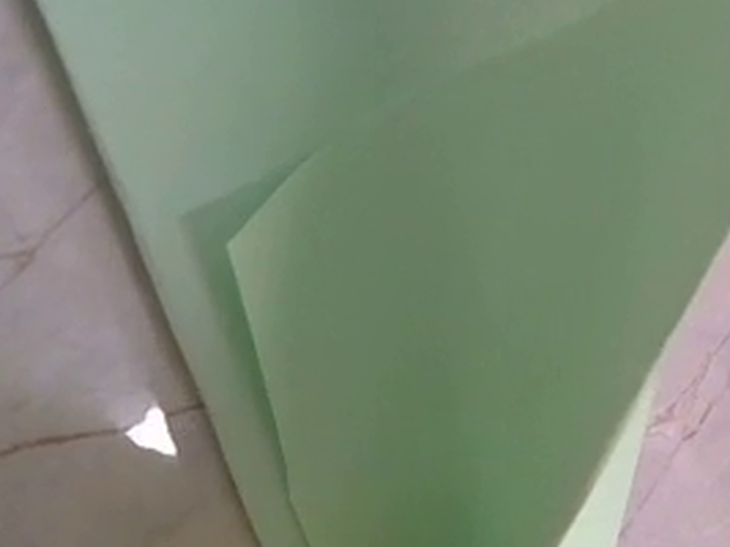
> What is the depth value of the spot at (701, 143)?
It's about 11.1 centimetres away.
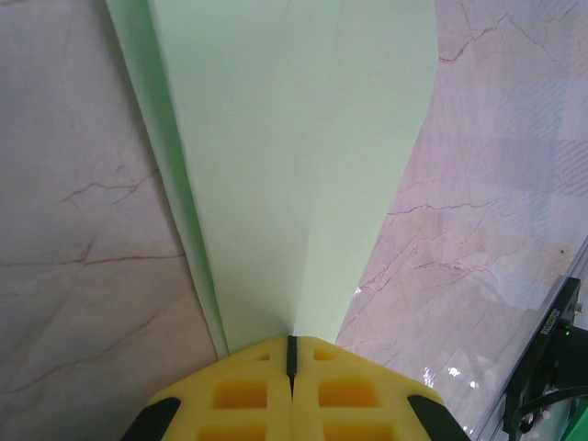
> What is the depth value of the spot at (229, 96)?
It's about 7.1 centimetres away.
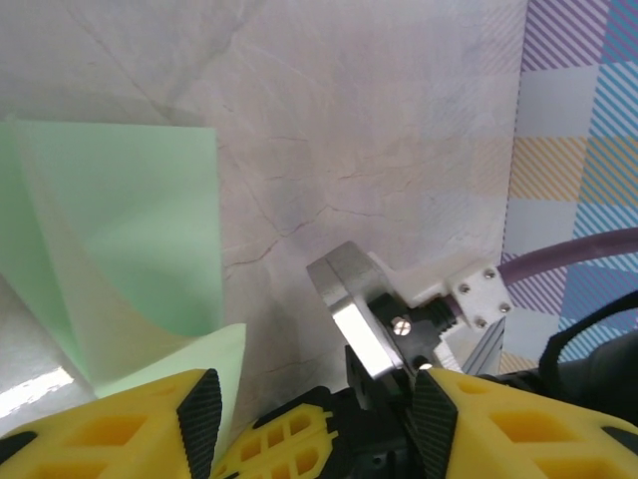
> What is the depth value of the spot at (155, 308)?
It's about 13.3 centimetres away.
